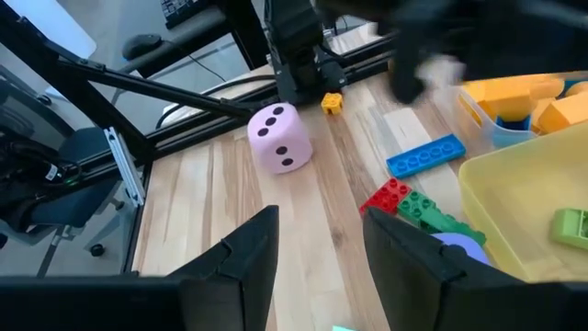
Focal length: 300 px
Query: Seen from the wrist camera, if the arm fetches the red block at (389, 196) and brings it back to the gripper's starting point, is the trip back a move to the left?
Result: Yes
Query: Is the pink die at (277, 130) the wrong answer to 'which is more to the left in this image, the pink die at (277, 130) or the blue block at (444, 150)?'
Result: No
Query: First claim: the pink die at (277, 130) is closer to the camera than the green block at (571, 219). Second claim: the green block at (571, 219) is closer to the camera than the pink die at (277, 130). Which should be rejected, the first claim or the second claim?
Result: The first claim
Query: Sweeping sideways from the photo's centre, which direction gets you to the green block at (571, 219) before you hit the edge, left or right?
Result: Right
Query: Would it be wrong to say the gripper is to the right of the green block at (571, 219) in the wrist camera image?
Result: Yes
Query: Mirror the photo across its vertical centre line. From the pink die at (277, 130), which way is the red block at (389, 196) now, right or left?
Result: Left
